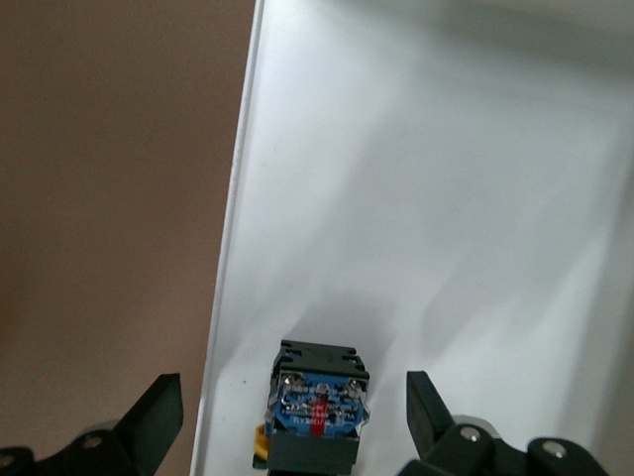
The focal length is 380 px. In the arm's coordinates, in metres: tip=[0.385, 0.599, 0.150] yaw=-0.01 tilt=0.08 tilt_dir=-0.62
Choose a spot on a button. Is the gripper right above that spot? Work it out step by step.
Button: pixel (317, 413)
Where the gripper would land: (294, 379)
Offset right in the picture ≈ 0.008 m
Offset up in the picture ≈ 0.001 m
Picture right, in the arm's axes = (cos(yaw), sin(yaw)) = (cos(-0.01), sin(-0.01)) = (1.000, -0.010)
Picture up, in the arm's axes = (-sin(yaw), cos(yaw)) = (0.010, 1.000)
Move = offset right · picture right + offset up · picture up = 0.008 · (1.000, -0.010) + 0.001 · (0.010, 1.000) = (0.008, 0.001) m
Target = tip + move = (0.385, 0.599) + (0.008, 0.001) = (0.393, 0.600) m
Length of the move = √(0.008² + 0.001²) = 0.008 m
Lined up (within 0.02 m)? 0.008 < 0.02, so yes
